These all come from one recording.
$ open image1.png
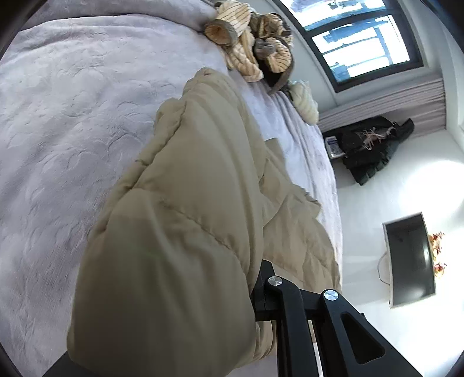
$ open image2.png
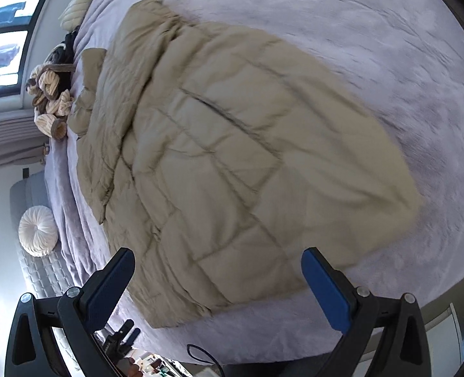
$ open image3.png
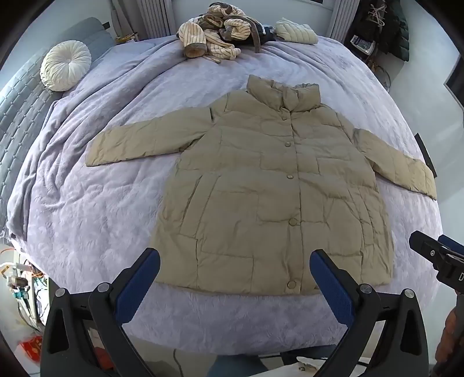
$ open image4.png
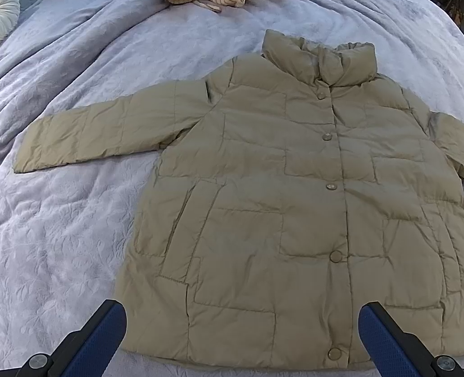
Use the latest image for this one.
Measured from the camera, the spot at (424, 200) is 377 millimeters away.
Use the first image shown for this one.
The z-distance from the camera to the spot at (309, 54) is 1176 millimeters.
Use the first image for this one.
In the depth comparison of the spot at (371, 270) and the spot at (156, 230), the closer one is the spot at (156, 230).
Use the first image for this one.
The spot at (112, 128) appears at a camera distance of 161 millimeters.
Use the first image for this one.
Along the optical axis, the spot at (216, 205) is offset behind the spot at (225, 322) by 21 millimeters.
